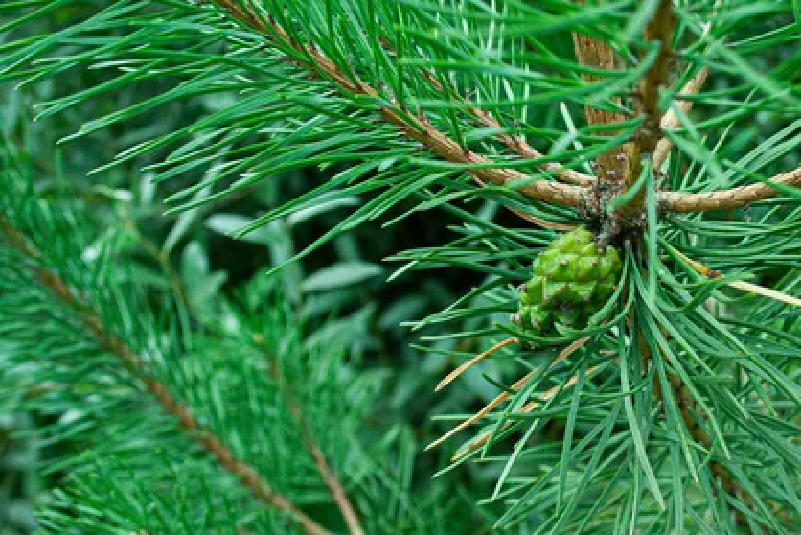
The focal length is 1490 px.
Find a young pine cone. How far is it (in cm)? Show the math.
Pixel: (568, 284)
Opposite edges: (529, 330), (600, 248)
Size in the image = sqrt((600 - 529)^2 + (330 - 248)^2) = 108 px
Actual size: about 2.9 cm
Distance = focal length * actual size / size in the image = 1490 * 2.9 / 108 = 40.0 cm
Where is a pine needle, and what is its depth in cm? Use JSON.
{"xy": [769, 292], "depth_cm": 40.1}
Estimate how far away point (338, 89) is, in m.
0.407
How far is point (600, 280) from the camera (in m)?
0.399
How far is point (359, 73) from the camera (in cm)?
41.5
